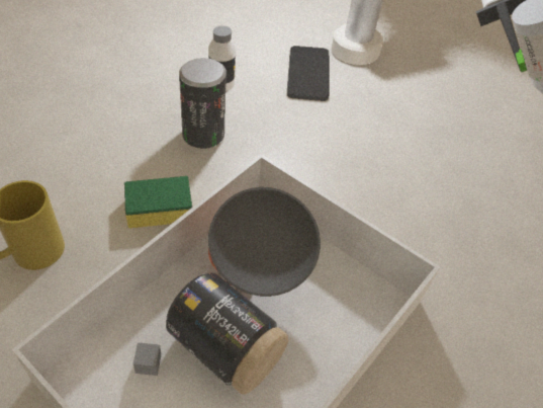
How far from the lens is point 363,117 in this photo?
896mm

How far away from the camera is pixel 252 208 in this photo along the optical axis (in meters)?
0.639

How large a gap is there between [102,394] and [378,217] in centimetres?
42.4

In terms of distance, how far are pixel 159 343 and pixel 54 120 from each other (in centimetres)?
43.1

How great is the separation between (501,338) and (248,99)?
51.4 cm

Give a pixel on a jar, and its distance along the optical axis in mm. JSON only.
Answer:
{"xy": [225, 332], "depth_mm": 534}

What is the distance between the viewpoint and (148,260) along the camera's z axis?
619mm

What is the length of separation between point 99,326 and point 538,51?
57.1 cm

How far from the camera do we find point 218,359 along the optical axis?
0.533 meters

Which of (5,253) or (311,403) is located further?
(5,253)

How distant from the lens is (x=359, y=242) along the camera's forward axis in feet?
2.233

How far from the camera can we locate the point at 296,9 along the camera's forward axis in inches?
43.38

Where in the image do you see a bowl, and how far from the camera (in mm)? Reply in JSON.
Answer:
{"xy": [264, 241], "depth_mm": 633}

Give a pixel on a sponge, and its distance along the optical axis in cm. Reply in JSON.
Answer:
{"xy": [157, 200], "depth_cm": 70.1}

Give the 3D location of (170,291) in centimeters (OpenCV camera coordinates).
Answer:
(-12.3, 10.6, 65.0)

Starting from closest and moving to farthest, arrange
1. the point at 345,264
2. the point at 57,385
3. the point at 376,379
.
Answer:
the point at 57,385
the point at 376,379
the point at 345,264

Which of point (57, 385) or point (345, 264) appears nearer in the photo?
point (57, 385)

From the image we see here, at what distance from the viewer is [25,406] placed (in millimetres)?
546

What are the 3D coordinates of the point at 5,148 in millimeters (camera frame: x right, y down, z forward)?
(-403, -85, 787)

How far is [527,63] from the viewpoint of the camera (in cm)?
63.9
